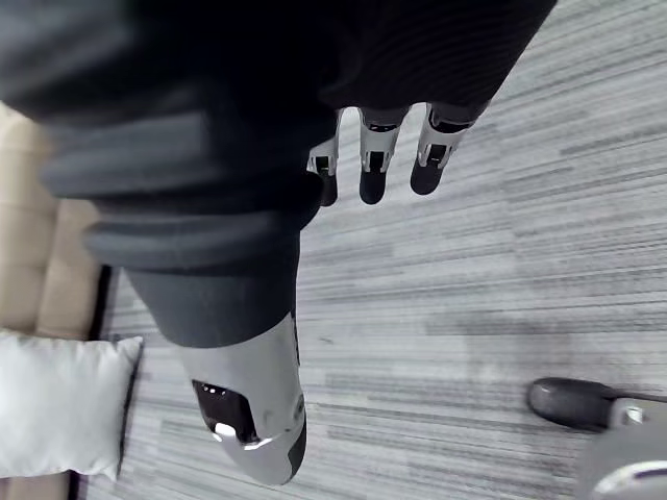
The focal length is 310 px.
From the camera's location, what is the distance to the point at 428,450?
54.8 cm

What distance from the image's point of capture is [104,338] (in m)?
1.15

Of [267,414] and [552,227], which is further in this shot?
[552,227]

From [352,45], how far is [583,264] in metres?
0.61

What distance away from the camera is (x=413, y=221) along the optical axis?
65.5 centimetres

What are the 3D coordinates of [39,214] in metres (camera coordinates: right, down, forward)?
(-0.967, -0.164, 1.056)

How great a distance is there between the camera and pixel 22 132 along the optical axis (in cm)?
111.3

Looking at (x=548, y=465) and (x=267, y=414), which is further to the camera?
(x=548, y=465)

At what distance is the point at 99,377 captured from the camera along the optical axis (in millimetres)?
945

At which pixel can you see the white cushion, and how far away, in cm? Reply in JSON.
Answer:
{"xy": [57, 401], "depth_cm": 87.0}

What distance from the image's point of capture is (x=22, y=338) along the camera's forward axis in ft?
3.04

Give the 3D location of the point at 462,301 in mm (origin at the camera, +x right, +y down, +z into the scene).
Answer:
(250, 71, 574)

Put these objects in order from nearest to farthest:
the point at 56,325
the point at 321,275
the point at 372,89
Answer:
the point at 372,89
the point at 321,275
the point at 56,325

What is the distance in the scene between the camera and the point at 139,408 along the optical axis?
95.3cm

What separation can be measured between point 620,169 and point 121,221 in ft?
2.30

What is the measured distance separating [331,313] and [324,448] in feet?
0.89

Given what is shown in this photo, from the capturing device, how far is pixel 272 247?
0.06 metres

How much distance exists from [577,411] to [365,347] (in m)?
0.34
